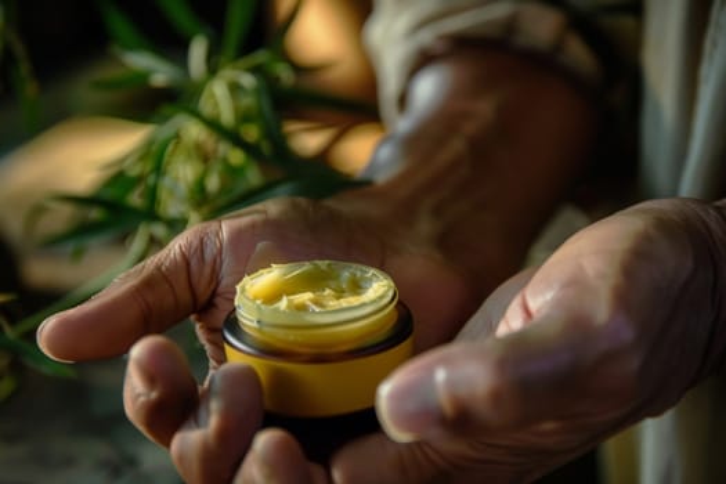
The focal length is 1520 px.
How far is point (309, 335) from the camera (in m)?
0.434
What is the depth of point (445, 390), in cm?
37.3
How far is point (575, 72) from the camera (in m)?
0.631
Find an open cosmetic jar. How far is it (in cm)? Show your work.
Position in the image: (320, 346)
Edge pixels: (303, 262), (338, 445)
Size in the image = √((338 − 303)² + (445 − 262)²) = 186 px
True size ≈ 5.4 cm
Depth = focal length × true size ÷ size in the image = 1520 × 5.4 ÷ 186 = 44.1 cm
